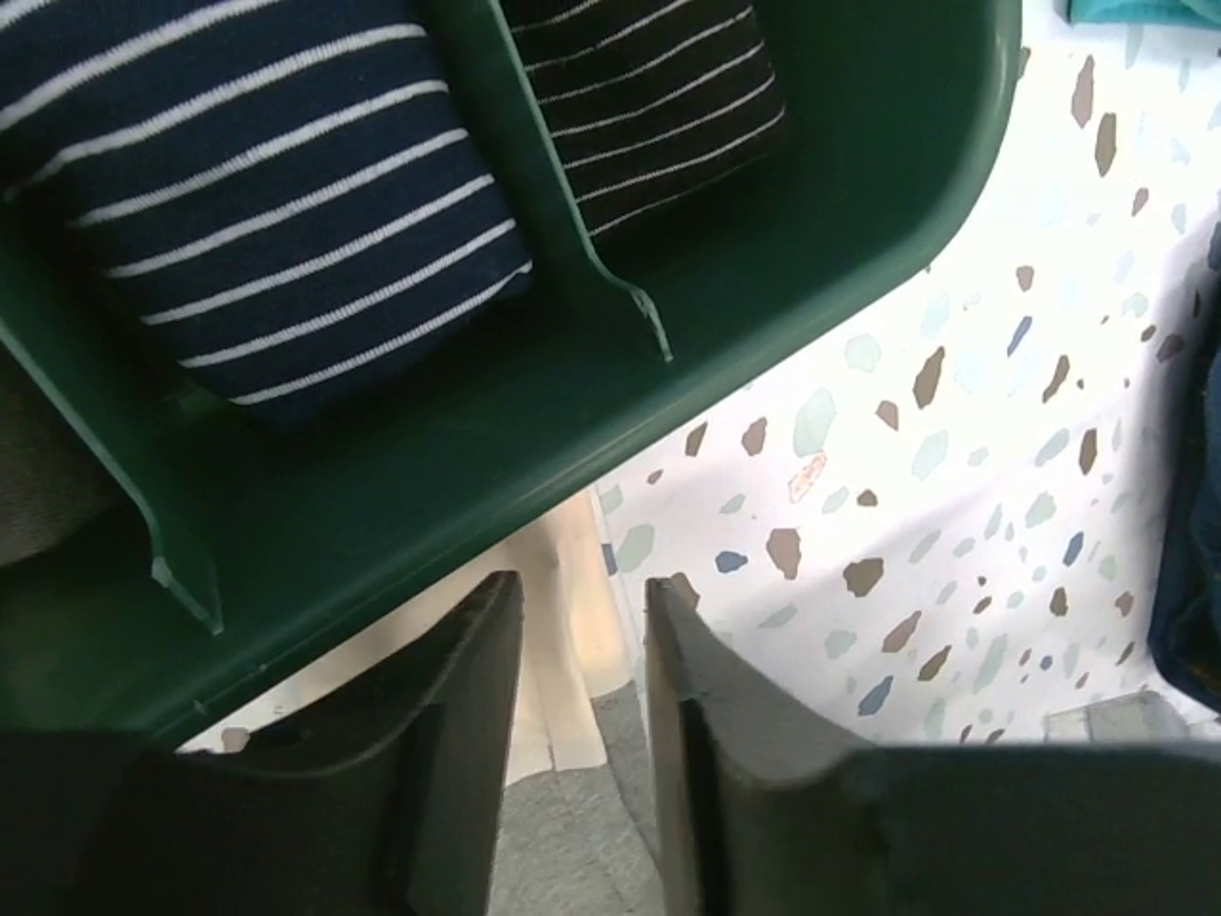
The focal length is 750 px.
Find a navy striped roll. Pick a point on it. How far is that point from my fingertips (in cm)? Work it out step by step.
Where the fingertips would meet: at (581, 587), depth ≈ 14.8 cm
Navy striped roll: at (264, 166), depth ≈ 8.1 cm
Ahead = object depth - fingertip depth = 8.1 - 14.8 = -6.7 cm
Right of the fingertips ≈ -3.1 cm
Down from the fingertips ≈ -5.7 cm
Total distance = √(ahead² + right² + down²) = √((-6.7)² + (-3.1)² + (-5.7)²) = 9.3 cm
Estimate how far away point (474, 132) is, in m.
0.096
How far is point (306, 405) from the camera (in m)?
0.094
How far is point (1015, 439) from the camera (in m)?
0.275
